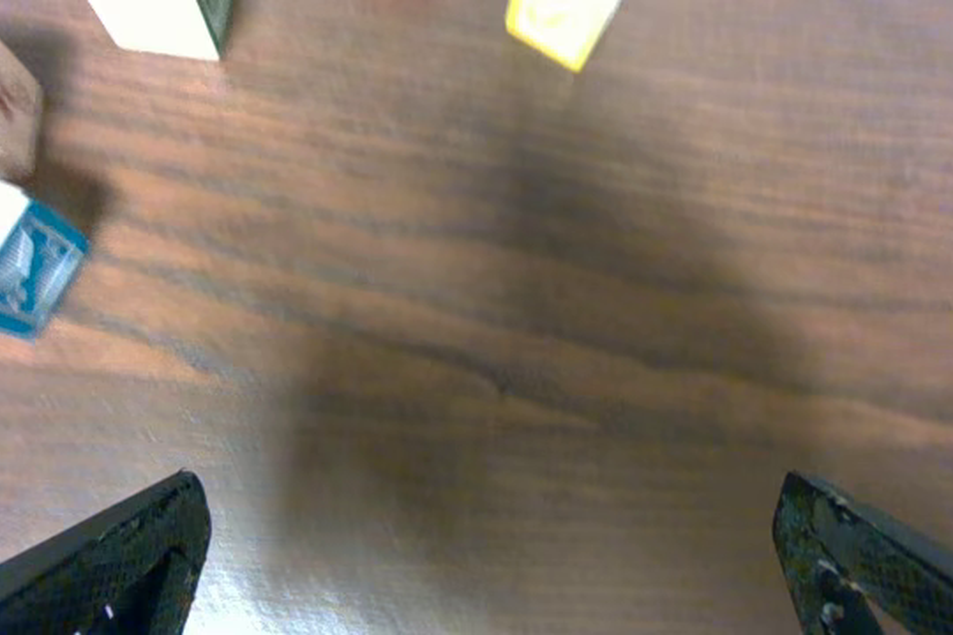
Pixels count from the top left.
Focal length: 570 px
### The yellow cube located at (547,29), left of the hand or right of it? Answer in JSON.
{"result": "right"}

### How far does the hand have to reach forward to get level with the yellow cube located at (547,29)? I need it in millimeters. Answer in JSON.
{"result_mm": 138}

